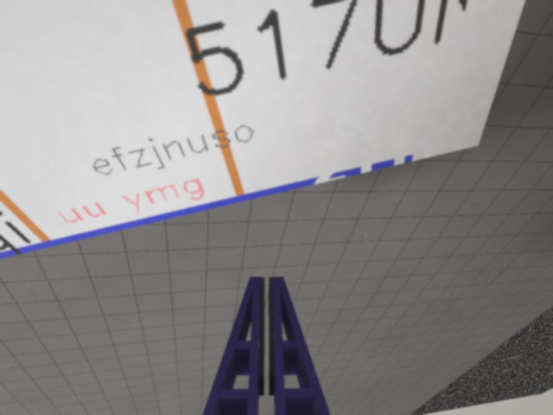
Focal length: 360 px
Depth-wise, which is further back, the point at (527, 98) or the point at (43, 364)? Tell me briefly. My answer is the point at (43, 364).
Find the distance between the point at (320, 269) and the point at (356, 379). Tell me briefly. roughly 6 inches
From the viewpoint of this shot, is the point at (65, 360) under 10 inches away? Write 1 for yes and 0 for no. 1
What depth does the camera see the point at (388, 274) at? Tell me briefly. The point at (388, 274) sits about 7 inches away.
Next: the point at (197, 252) or the point at (320, 269), which is closer to the camera? Tell me briefly. I'd say the point at (197, 252).
Depth to the point at (356, 379), please. Tell me briefly. 11 inches from the camera.
How far is the point at (388, 274) from the point at (527, 98)? Tell me briefly. Roughly 4 inches.
